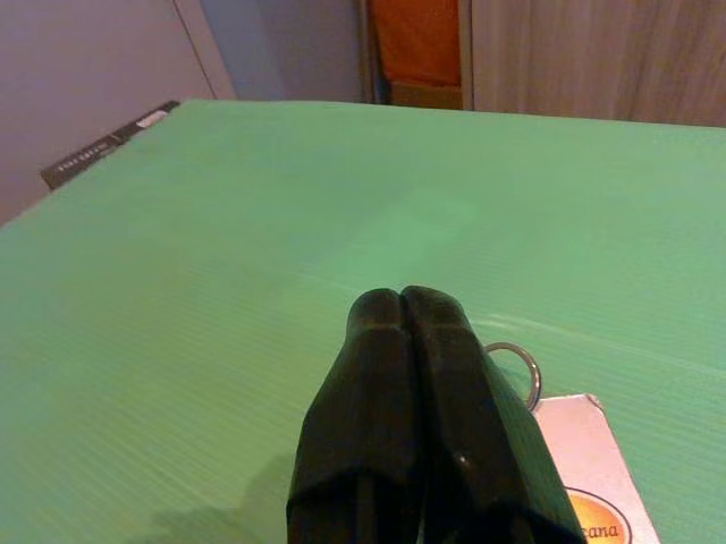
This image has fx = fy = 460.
What is the distance between the camera and pixel 629,343? Report lengths in inches. Return JSON.

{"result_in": 6.6}

How far back from the lens is pixel 153,158? Report lengths in inches. Return JSON.

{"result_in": 14.8}

Between pixel 613,518 and pixel 89,288, what's closest to the camera? Return JSON.

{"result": "pixel 613,518"}

How distant is pixel 153,158 from pixel 89,288? Report lengths in inches. Return JSON.

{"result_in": 6.0}

What depth would a depth sensor at the camera report for pixel 437,162? Report lengths in inches. Return JSON.

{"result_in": 10.9}

From where the camera is, is pixel 50,438 the more distant one compared to pixel 474,175? Return JSON.

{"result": false}

